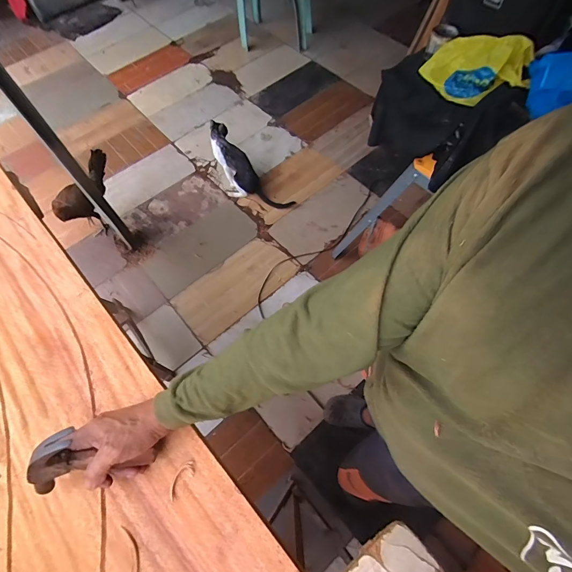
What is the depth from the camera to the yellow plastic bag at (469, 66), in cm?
81.3
